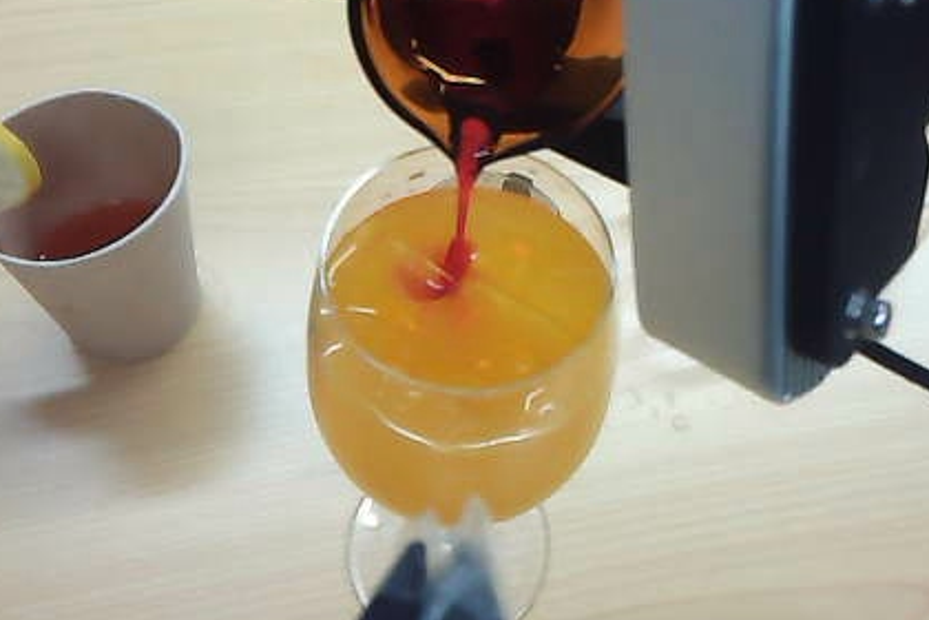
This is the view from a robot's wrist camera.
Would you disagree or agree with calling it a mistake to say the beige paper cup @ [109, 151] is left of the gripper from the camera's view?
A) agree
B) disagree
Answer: B)
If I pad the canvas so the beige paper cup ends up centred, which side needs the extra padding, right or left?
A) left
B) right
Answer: A)
